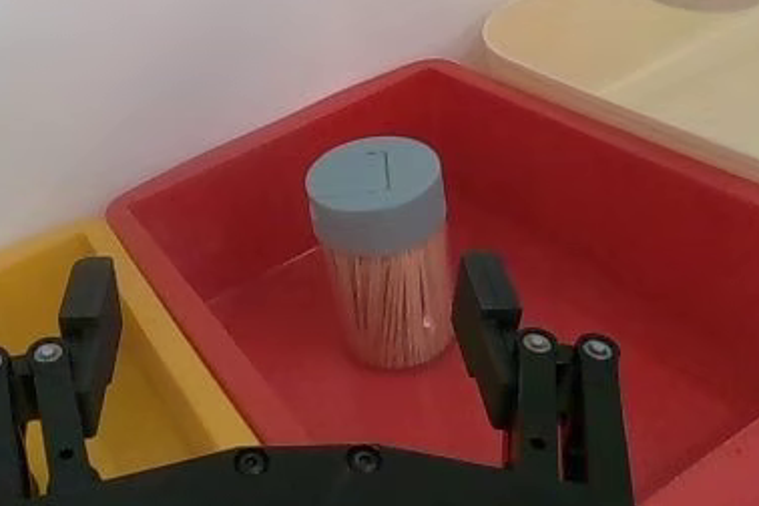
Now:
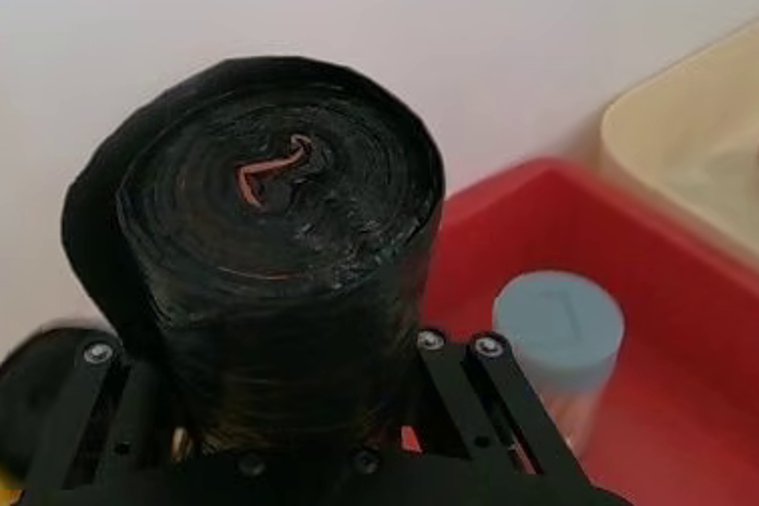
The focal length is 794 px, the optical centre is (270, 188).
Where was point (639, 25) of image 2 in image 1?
out of view
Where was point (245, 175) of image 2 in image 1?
moved
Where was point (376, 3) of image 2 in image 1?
out of view
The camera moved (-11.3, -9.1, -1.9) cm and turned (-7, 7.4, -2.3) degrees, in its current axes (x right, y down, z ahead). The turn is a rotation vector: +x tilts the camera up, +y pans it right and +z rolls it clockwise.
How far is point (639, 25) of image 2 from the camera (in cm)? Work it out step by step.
Match in image 1: out of view, so can't triangulate
Depth by eye ≈ 40.9 cm
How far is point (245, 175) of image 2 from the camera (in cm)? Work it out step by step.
Match in image 1: it moved, so can't triangulate
Depth by eye ≈ 11.5 cm
